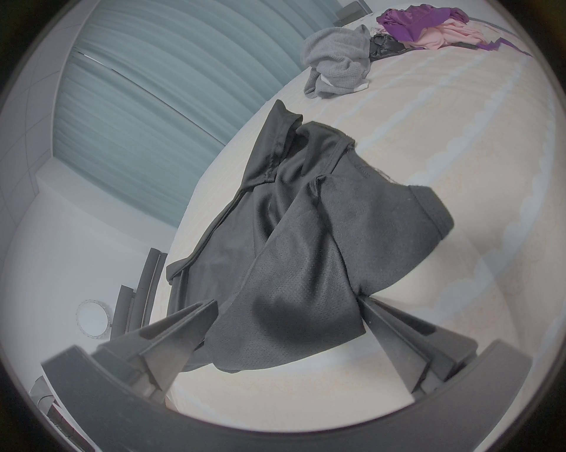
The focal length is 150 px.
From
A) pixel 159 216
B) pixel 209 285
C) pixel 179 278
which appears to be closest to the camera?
pixel 209 285

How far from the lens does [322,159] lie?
0.163 meters

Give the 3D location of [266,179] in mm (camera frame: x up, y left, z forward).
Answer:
(73, 25, 233)

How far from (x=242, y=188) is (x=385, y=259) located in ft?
0.774

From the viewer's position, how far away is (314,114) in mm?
246

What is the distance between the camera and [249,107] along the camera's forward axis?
112.5 centimetres

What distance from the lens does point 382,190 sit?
103 millimetres

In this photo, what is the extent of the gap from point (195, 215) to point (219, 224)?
1.161 feet

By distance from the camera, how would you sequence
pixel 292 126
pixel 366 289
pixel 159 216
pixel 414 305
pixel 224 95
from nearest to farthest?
1. pixel 414 305
2. pixel 366 289
3. pixel 292 126
4. pixel 224 95
5. pixel 159 216

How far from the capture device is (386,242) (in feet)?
0.282

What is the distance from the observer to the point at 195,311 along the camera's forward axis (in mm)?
70

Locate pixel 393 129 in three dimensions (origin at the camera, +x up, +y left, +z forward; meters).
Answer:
(0.098, -0.113, 0.118)

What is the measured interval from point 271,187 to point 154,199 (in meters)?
2.300

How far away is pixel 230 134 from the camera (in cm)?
129.1

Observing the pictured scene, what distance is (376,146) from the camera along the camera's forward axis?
0.410 feet

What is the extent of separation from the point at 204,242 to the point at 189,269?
0.095 meters

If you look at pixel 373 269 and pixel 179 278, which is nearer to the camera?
pixel 373 269

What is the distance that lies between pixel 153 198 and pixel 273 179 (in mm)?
2297

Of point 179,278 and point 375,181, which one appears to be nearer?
point 375,181

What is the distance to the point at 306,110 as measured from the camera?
28.5 cm

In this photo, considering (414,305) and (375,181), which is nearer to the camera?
(414,305)

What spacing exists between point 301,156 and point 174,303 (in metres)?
0.414

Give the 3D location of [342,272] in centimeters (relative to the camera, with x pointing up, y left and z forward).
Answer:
(-3.0, -3.9, 9.4)
